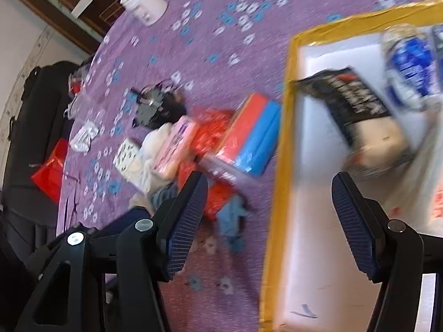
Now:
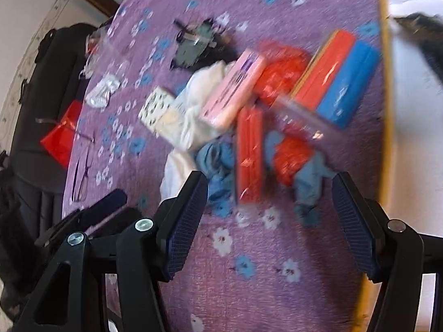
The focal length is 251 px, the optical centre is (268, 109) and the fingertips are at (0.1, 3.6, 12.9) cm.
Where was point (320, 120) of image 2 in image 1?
[238, 171]
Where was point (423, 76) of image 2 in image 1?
[326, 128]
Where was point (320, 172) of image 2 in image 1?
[236, 211]
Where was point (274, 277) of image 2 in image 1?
[215, 290]
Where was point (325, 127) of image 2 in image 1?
[243, 176]
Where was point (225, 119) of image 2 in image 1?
[169, 171]
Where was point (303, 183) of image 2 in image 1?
[223, 220]
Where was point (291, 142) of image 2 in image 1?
[216, 189]
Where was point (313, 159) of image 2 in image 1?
[230, 202]
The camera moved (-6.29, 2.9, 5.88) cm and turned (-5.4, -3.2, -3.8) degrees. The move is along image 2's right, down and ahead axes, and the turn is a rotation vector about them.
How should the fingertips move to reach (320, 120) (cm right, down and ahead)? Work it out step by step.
In image 1: (238, 171)
Lens distortion: small
With the camera's turn undone = (238, 171) rotated by (5.4, 3.2, 3.8) degrees = (249, 145)
Parallax in x = 249 - 320 = -71 px
Pixels from centre = 249 - 268 = -19 px
Depth = (focal length * move right - pixels from centre * move ahead) / parallax = (251 * (-6.29) - (-19) * 5.88) / (-71) = (-1578.79 - (-111.72)) / (-71) = -1467.07 / (-71) = 20.7 cm
Right of the camera = (x - centre x) * depth / focal length = (320 - 268) * 20.7 / 251 = 4.3 cm
Down from the camera = (y - centre y) * depth / focal length = (120 - 109) * 20.7 / 251 = 0.9 cm
Offset = (right, down, depth) - fingertips = (4.3, 0.9, 20.7) - (0.1, 3.6, 12.9) = (4.2, -2.7, 7.8) cm
Would the fingertips close on that exact spot? no
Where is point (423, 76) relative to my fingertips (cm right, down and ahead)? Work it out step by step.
In image 1: (326, 128)
Lens distortion: too large to triangulate
Depth ~ 18.8 cm
Right of the camera ~ 13.6 cm
Down from the camera ~ -2.9 cm
Offset = (right, down, depth) - fingertips = (13.6, -2.9, 18.8) - (0.1, 3.6, 12.9) = (13.5, -6.5, 5.9) cm
Would the fingertips close on that exact spot? no
